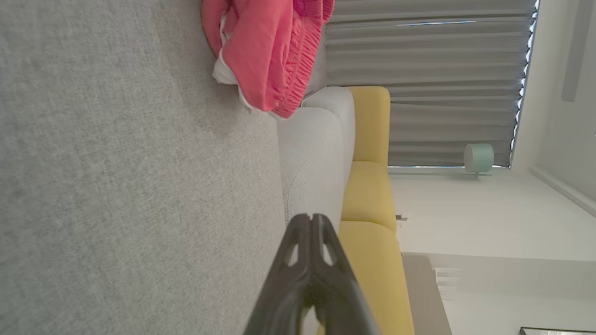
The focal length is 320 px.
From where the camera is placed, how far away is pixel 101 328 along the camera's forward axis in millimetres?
132

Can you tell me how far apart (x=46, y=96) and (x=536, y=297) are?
257.4 cm

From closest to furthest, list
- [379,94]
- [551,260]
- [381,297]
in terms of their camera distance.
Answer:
[381,297] < [551,260] < [379,94]

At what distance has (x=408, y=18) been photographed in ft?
11.30

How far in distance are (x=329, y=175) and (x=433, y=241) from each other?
1447 mm

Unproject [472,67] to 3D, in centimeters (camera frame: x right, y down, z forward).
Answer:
(186.8, -106.7, 345.7)

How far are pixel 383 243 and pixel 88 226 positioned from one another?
1.56 meters

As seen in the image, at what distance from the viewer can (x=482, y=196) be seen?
2.87m

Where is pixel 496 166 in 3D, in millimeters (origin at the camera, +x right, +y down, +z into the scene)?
(2326, -14, 3684)

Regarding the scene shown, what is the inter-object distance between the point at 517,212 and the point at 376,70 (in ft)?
6.71

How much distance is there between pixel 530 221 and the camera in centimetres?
233.5

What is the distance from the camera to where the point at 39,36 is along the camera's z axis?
0.11 meters

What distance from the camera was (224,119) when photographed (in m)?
0.24

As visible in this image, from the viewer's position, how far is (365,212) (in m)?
1.86

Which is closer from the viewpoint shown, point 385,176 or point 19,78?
point 19,78

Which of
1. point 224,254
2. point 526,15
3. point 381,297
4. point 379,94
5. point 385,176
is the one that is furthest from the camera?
point 526,15

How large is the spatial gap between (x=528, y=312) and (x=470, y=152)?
1.77 meters

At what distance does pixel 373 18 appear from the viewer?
11.502 feet

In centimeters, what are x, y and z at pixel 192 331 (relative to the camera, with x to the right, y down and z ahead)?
(-6.6, 10.3, 19.3)

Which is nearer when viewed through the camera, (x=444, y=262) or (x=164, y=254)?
(x=164, y=254)

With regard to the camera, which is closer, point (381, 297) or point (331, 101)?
point (381, 297)

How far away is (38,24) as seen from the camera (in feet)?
0.37

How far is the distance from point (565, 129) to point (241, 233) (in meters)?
3.88
